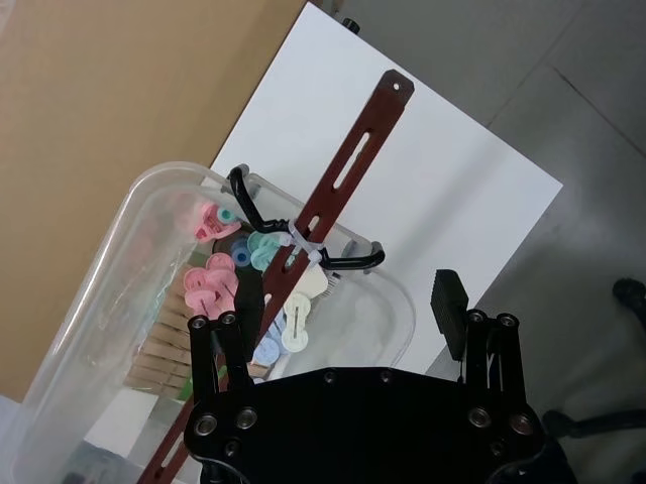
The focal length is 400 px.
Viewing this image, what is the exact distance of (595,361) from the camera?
149.2cm

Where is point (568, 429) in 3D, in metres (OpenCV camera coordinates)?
(0.940, 0.709, 1.489)

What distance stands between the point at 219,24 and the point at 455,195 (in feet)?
0.923

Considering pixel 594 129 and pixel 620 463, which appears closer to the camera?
pixel 594 129

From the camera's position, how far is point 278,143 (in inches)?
14.60

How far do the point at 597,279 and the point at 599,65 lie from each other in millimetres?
714

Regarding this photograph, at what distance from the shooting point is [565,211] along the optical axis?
1.317 metres

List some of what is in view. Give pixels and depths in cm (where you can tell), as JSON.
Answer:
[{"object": "handle", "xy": [349, 150], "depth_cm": 20.5}, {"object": "basket", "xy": [112, 262]}]

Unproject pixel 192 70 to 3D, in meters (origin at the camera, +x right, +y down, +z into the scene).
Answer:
(-0.126, -0.169, 0.384)

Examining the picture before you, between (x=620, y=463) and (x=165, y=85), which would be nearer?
(x=165, y=85)

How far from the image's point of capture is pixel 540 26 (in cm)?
115.7

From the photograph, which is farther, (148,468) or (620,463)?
(620,463)

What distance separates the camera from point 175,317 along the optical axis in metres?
0.357

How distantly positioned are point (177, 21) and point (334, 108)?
0.567 feet

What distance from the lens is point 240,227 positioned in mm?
356

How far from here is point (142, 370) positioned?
0.361 metres

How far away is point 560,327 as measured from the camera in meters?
1.440

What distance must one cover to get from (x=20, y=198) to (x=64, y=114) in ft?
0.324
